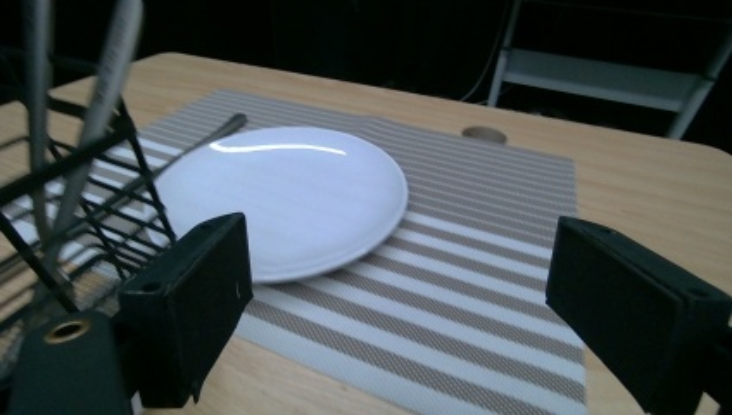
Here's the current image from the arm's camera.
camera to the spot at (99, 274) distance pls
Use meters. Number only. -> 0.25
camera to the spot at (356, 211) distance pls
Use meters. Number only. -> 0.30
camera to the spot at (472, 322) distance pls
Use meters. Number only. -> 0.23
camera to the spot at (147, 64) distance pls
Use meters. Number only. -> 0.58
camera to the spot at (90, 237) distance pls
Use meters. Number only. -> 0.27
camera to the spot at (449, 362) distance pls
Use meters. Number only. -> 0.20
